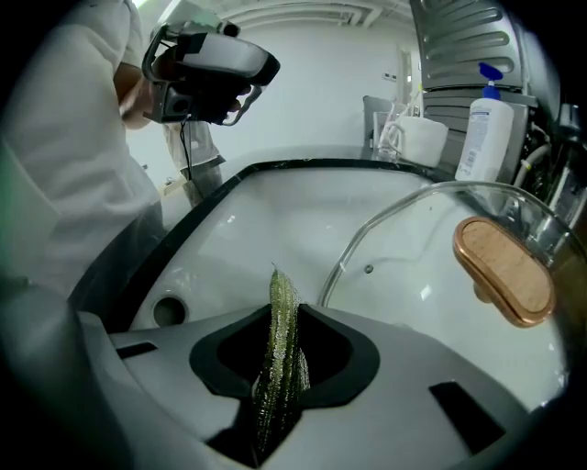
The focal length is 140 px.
11 in — is the spot at pixel (391, 215) closer than that to the camera? Reply YES or NO. Answer: YES
In this image, which is closer: the spot at pixel (279, 329) or the spot at pixel (313, 184)? Answer: the spot at pixel (279, 329)
i need the depth for the spot at pixel (256, 195) Answer: around 8.1 in
I need to know: is the spot at pixel (402, 233) over 11 in from the camera? Reply YES or NO. Answer: NO
Range to the spot at pixel (315, 214)? Answer: around 8.6 in
Guess how far the spot at pixel (270, 184) is from the lens. Answer: around 8.5 in
